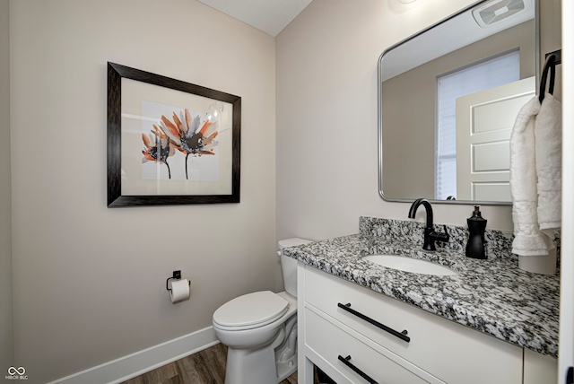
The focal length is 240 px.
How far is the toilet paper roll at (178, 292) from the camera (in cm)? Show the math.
Endpoints: (179, 279), (179, 301)
Actual size ~ 15.0 cm
Size in pixels = 301 - 279 = 22 px
Depth = focal length * actual size / size in pixels = 240 * 15.0 / 22 = 163.6 cm
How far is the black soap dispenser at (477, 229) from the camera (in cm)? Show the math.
Endpoints: (476, 205), (476, 258)
Actual size ~ 21.3 cm
Size in pixels = 258 - 205 = 53 px
Depth = focal length * actual size / size in pixels = 240 * 21.3 / 53 = 96.5 cm
